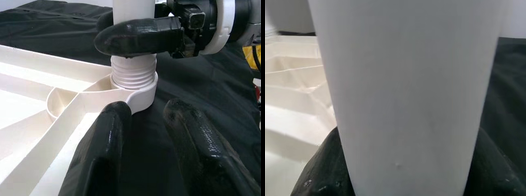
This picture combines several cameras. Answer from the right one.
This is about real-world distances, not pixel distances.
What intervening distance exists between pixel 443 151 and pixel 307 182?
39mm

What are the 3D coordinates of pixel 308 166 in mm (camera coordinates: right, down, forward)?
(-26, 21, 61)

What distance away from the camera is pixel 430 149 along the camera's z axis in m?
0.053

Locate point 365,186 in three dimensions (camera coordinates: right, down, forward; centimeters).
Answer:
(-0.9, 2.6, 5.9)

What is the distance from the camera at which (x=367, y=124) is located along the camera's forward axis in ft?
0.176

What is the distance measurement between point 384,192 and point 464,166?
24mm

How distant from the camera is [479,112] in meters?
0.057

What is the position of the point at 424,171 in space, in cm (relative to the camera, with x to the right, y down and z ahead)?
(0.8, 1.9, 5.4)

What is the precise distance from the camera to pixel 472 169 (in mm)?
62

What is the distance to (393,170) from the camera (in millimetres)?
54

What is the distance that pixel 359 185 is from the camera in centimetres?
6.0

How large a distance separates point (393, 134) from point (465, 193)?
0.032 meters

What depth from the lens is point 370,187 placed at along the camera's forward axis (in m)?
0.059

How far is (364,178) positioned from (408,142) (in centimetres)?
1.8

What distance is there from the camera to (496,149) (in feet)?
0.213

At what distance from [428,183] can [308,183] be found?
0.109ft

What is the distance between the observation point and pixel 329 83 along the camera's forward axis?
56 millimetres
